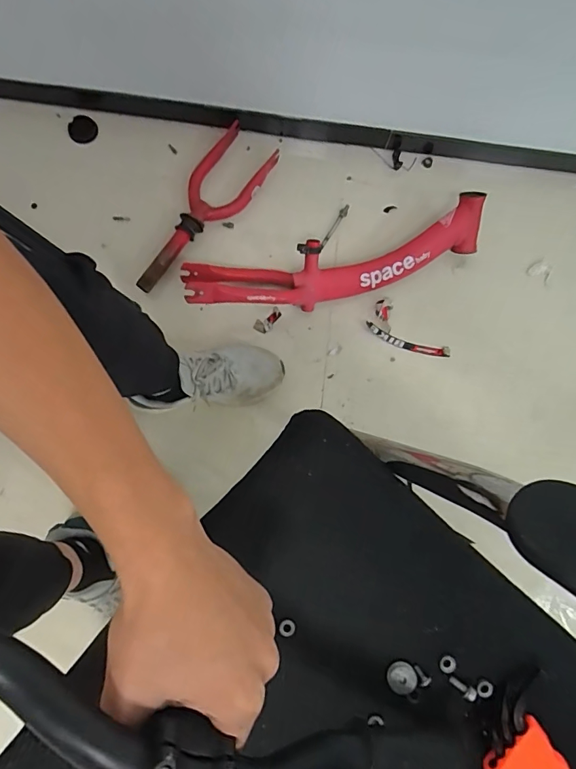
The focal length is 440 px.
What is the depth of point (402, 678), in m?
0.33
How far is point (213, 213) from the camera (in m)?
0.82
